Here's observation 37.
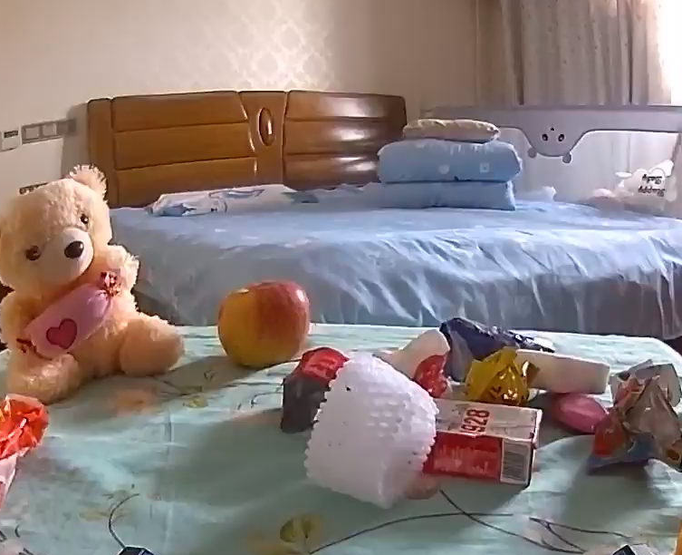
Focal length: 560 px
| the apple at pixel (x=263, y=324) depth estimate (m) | 0.53 |
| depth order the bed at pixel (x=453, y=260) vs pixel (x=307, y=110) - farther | pixel (x=307, y=110) |
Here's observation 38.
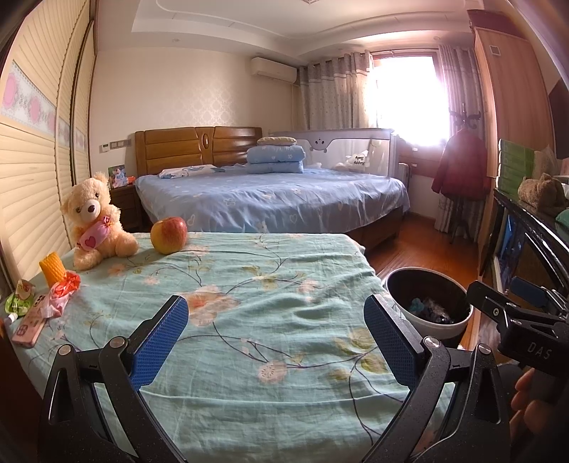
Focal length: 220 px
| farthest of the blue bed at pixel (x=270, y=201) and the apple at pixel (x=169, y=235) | blue bed |
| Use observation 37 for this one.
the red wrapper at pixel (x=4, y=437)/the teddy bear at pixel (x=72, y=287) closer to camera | red wrapper |
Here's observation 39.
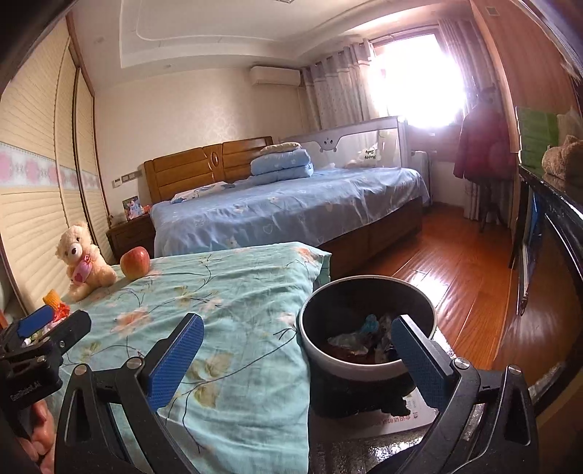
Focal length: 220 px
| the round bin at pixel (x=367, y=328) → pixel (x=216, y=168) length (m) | 2.73 |
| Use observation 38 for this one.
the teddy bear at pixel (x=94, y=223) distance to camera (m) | 0.38 |
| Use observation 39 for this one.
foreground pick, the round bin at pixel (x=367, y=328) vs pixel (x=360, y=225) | round bin at pixel (x=367, y=328) |
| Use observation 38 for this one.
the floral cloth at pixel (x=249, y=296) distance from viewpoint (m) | 0.33 |
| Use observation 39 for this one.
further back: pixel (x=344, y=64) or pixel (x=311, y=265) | pixel (x=344, y=64) |
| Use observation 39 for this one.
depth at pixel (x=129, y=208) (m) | 1.90 |
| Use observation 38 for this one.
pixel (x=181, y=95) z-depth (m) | 2.19 |
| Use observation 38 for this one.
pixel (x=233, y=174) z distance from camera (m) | 1.94 |
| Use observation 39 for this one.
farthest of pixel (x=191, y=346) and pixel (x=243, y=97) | pixel (x=243, y=97) |
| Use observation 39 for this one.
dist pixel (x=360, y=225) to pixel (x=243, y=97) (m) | 2.73 |
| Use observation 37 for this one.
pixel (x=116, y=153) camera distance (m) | 2.42 |
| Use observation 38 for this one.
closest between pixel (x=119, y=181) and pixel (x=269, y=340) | pixel (x=269, y=340) |
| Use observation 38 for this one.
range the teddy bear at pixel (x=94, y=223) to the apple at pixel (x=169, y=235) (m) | 0.19 |
